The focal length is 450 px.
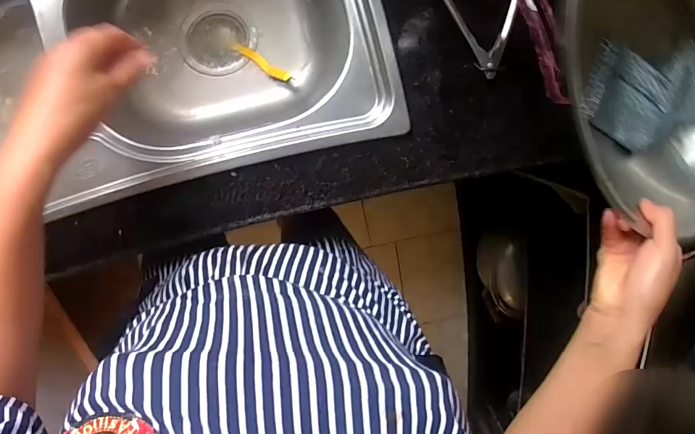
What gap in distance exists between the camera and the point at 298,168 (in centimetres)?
46.3

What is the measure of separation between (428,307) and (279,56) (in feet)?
3.371

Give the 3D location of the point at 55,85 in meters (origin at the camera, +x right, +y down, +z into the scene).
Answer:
(-0.190, -0.101, 0.248)

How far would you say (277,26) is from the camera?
569 mm

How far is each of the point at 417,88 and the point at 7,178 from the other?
0.387 metres

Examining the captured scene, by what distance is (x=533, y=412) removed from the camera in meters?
0.350

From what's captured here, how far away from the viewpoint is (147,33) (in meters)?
0.523

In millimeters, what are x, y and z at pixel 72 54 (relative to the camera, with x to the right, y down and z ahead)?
(-180, -124, 254)

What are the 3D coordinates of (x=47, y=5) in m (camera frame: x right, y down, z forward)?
(-0.299, -0.254, 0.366)

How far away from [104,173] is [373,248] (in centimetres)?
96.3

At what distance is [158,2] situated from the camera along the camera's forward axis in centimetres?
52.5

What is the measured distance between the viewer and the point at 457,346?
1432 millimetres

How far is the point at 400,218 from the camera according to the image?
1321 millimetres

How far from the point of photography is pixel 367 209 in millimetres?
1311

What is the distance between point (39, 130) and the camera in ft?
0.793
